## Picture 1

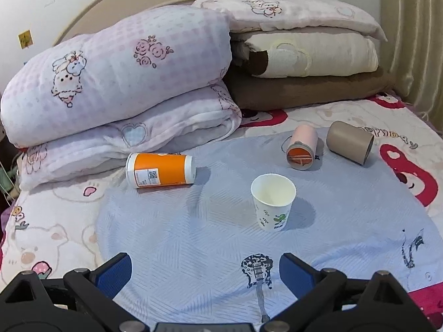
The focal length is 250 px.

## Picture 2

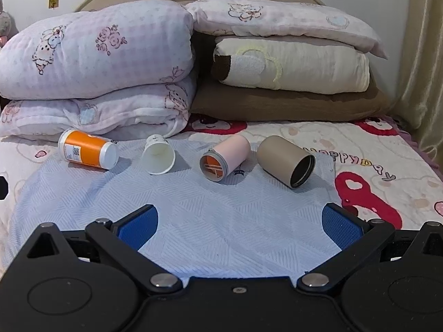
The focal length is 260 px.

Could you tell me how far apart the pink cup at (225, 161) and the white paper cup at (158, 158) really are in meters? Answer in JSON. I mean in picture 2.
{"estimate_m": 0.140}

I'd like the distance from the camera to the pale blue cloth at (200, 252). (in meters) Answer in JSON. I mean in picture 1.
{"estimate_m": 0.398}

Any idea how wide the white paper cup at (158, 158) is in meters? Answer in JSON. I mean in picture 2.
{"estimate_m": 0.068}

